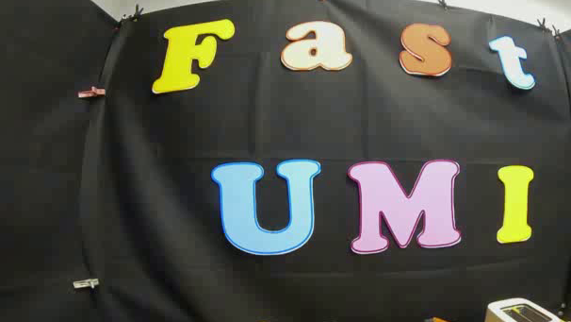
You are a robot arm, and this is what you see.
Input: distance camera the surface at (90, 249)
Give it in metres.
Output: 0.950 m
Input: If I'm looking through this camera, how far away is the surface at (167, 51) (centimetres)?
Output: 108.3 cm
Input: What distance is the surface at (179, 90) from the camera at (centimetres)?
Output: 104.0 cm
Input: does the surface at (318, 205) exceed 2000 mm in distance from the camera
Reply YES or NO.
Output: NO
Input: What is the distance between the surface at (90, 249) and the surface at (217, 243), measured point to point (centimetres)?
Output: 55.7 cm
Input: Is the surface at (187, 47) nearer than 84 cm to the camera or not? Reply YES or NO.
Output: NO
